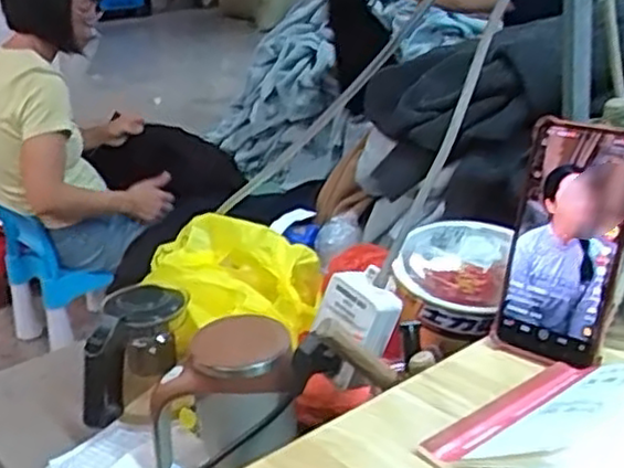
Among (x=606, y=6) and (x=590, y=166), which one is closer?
(x=590, y=166)

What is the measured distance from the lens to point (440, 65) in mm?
968

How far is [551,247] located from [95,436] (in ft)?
1.572

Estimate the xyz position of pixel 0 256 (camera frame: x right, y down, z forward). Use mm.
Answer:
(-819, 60, 2024)

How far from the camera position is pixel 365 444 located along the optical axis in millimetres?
473

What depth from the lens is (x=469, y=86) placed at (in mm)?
586

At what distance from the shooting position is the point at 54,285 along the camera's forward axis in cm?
180.6

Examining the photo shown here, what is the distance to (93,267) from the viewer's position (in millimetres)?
1800

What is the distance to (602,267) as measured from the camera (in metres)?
0.515

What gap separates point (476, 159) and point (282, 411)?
14.29 inches

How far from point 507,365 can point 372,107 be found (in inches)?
23.63

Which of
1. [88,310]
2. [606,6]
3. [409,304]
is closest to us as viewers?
[606,6]

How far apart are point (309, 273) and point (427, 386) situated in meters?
0.330

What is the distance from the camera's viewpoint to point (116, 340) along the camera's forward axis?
739mm

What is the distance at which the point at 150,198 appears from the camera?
1.761 m

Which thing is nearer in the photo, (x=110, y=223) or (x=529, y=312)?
(x=529, y=312)

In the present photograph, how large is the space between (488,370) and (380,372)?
0.098 metres

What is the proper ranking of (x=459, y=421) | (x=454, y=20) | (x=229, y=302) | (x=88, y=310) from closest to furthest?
1. (x=459, y=421)
2. (x=229, y=302)
3. (x=88, y=310)
4. (x=454, y=20)

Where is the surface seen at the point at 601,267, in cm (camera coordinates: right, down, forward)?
(19.0, 2.2, 51.4)

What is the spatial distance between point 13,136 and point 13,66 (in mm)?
162

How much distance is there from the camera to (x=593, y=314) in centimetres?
52.0

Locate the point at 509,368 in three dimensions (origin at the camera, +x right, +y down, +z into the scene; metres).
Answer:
(0.135, 0.092, 0.536)

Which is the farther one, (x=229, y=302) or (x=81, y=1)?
(x=81, y=1)
